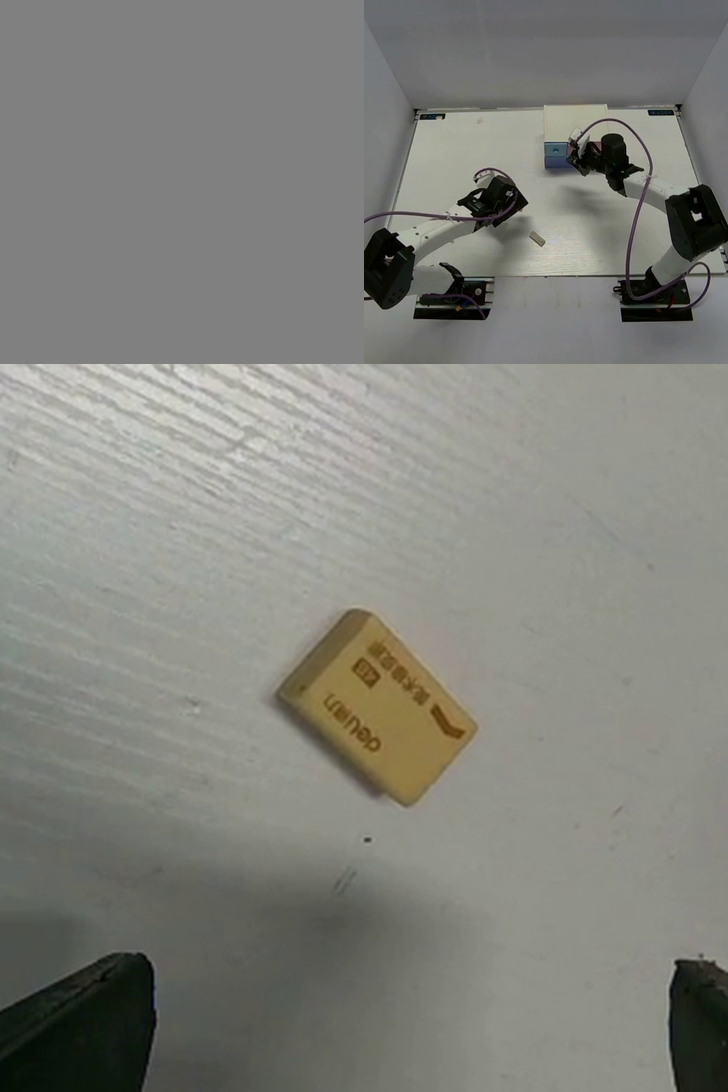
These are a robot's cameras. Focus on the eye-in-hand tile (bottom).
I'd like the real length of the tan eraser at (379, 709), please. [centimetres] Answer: 3.4 centimeters or so.
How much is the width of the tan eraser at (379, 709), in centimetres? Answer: The tan eraser at (379, 709): about 2.3 centimeters.
